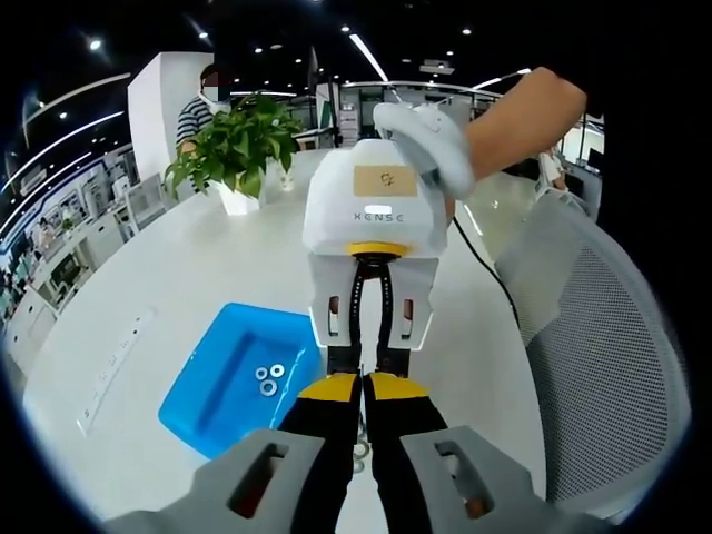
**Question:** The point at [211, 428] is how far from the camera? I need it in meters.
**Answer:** Approximately 0.16 m.

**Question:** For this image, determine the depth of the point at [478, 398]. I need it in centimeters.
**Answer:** 19 cm or so.

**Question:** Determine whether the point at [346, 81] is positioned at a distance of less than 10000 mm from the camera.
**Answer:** yes

